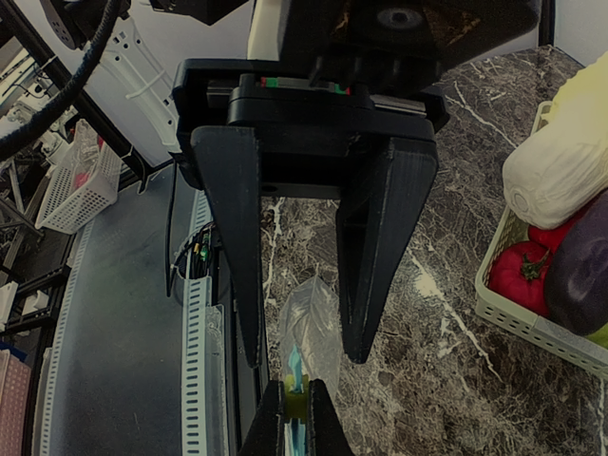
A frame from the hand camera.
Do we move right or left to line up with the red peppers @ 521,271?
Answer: Right.
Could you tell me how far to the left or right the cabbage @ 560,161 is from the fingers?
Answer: 21.1 cm to the right.
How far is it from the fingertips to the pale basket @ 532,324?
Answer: Roughly 21.7 cm.
